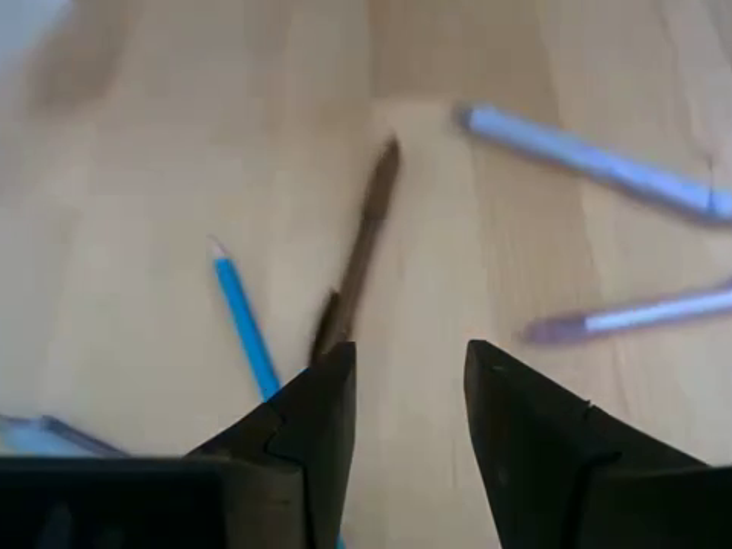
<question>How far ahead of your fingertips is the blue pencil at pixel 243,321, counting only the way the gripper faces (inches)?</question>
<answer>3.5</answer>
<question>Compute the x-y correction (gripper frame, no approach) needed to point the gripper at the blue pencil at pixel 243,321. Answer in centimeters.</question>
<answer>left by 6.2 and down by 3.0</answer>
